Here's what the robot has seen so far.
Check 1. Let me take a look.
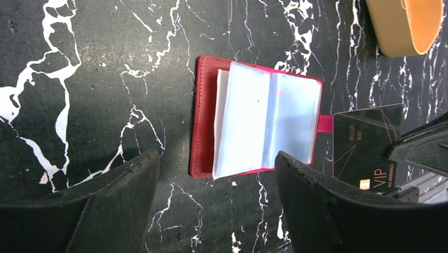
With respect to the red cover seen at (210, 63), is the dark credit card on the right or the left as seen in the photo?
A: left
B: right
B: right
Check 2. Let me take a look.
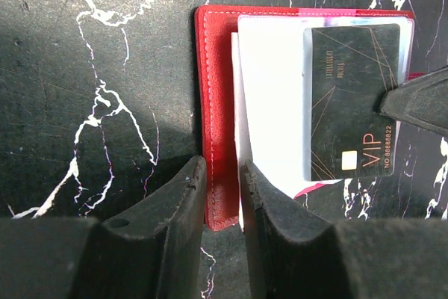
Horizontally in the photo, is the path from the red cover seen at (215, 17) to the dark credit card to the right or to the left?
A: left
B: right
B: right
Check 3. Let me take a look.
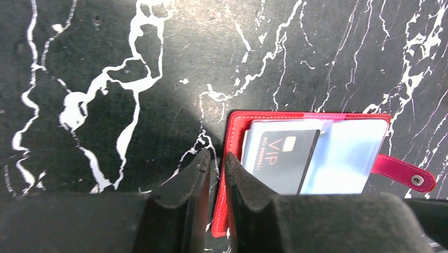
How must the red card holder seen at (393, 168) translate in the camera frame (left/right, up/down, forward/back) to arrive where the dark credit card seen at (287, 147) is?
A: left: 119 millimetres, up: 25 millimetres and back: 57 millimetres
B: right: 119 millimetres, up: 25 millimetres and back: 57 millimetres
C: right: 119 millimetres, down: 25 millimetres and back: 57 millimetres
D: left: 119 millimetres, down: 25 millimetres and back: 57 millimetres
A: left: 119 millimetres, up: 25 millimetres and back: 57 millimetres
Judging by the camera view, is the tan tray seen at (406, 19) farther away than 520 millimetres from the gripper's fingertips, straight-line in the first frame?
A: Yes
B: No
B: No
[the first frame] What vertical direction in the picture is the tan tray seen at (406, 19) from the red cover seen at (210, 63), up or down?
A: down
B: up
B: up
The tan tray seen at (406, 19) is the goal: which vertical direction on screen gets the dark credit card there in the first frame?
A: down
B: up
B: up
